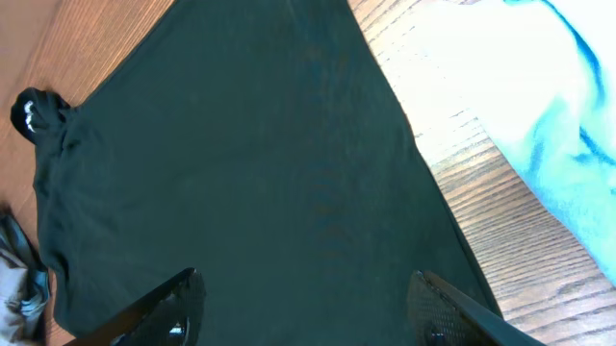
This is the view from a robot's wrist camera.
the fabric near <232, 166> along-axis offset from the gripper tips (inches)	8.9
lateral gap from the gripper to the fabric near <232, 166> (inches; use signs: + is left)	3.0
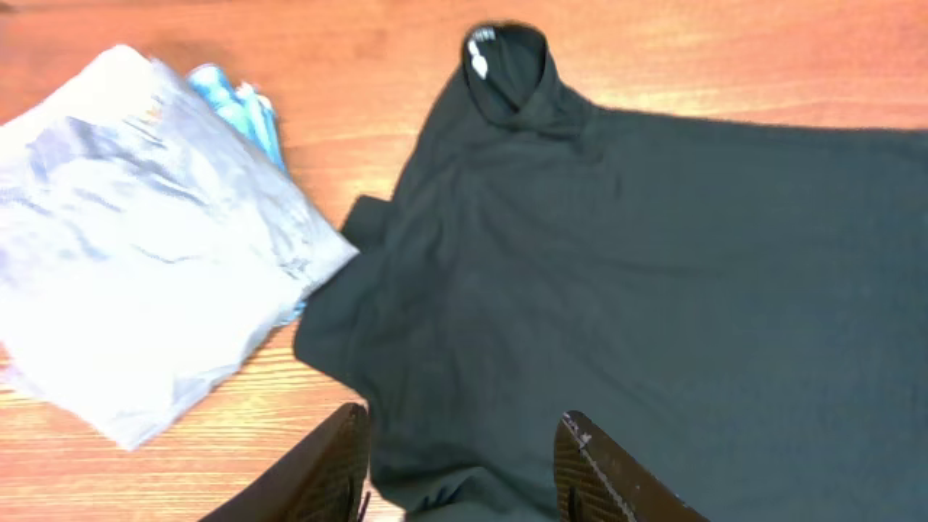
the fabric near <168, 245> along-axis offset from the gripper tips (inches)	10.9
lateral gap from the gripper to the fabric near <168, 245> (inches; count left as positive)	9.5
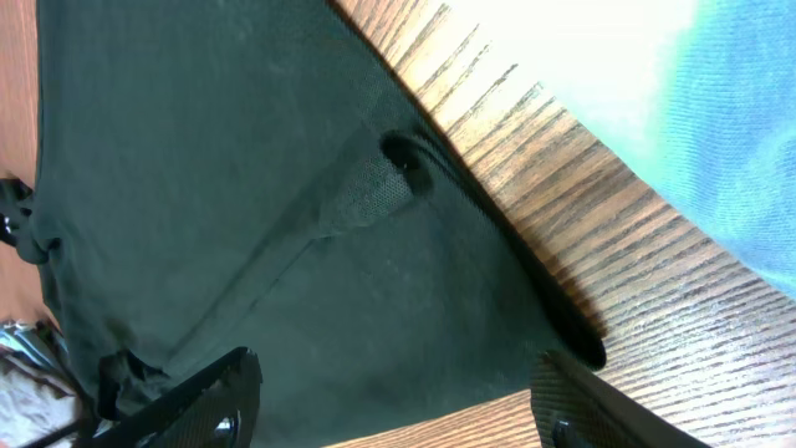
the black fabric near <258, 219> along-axis offset from the gripper tips (inches)	4.8
lateral gap from the gripper to the black fabric near <258, 219> (inches; positive means left)	2.9
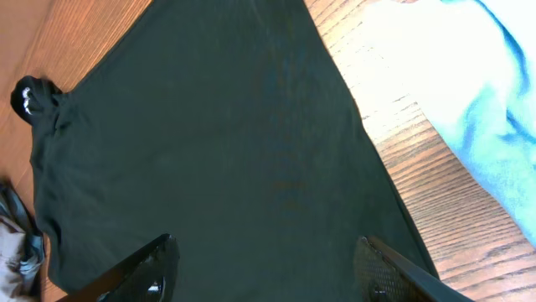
the fabric near <203, 146> along-axis offset from the gripper tips (inches)	8.8
lateral gap from the gripper to the fabric near <203, 146> (inches; count left as positive)	3.0
